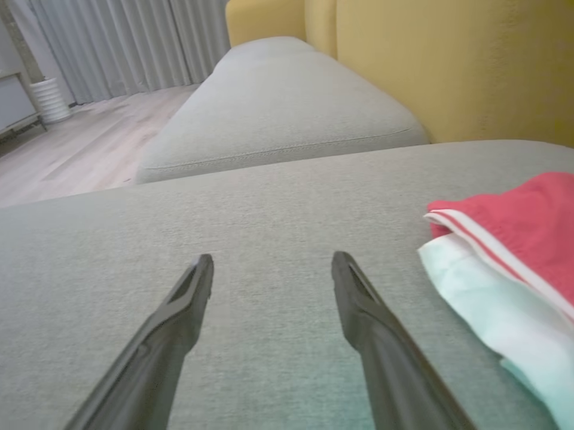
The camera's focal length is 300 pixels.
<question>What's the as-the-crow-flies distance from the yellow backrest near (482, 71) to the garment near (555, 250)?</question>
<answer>41.2 cm</answer>
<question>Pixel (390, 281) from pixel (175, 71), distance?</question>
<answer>371.6 cm</answer>
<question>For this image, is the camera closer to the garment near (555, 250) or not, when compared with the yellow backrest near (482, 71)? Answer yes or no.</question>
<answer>yes</answer>
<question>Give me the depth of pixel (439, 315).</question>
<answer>15.8 cm</answer>
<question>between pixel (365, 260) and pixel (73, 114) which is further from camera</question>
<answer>pixel (73, 114)</answer>
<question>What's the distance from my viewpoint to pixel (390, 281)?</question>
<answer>17.9 cm</answer>
